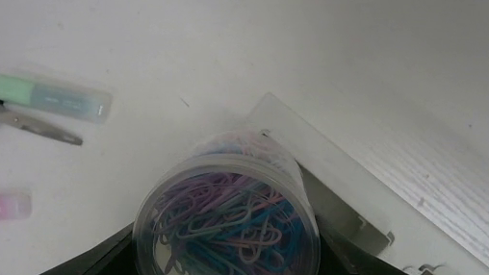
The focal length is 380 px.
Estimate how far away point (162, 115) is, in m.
0.329
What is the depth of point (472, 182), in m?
0.275
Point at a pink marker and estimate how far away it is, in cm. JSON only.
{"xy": [5, 206], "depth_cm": 34.6}
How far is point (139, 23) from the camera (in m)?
0.339
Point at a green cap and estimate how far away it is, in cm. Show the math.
Pixel: (9, 88)
Edge pixels: (8, 101), (14, 77)
Size in pixels = sqrt((14 - 8)**2 + (101 - 77)**2) = 25 px
Real size ~ 2.2 cm
Depth = focal length * real size / size in pixels = 380 * 2.2 / 25 = 33.4 cm
